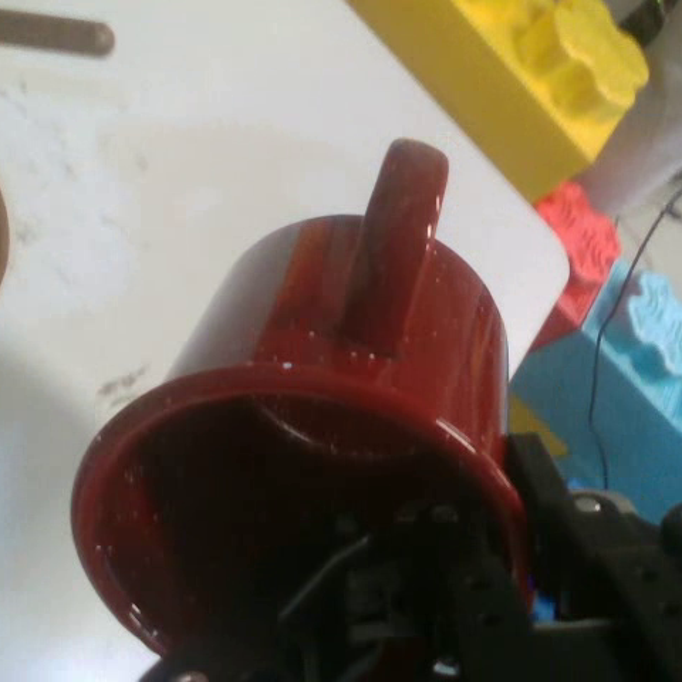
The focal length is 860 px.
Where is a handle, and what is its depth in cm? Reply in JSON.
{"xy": [407, 199], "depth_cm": 14.9}
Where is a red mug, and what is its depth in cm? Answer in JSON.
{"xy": [337, 384], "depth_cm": 13.6}
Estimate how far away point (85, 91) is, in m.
0.420
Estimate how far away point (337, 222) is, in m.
0.193
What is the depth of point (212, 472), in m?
0.210
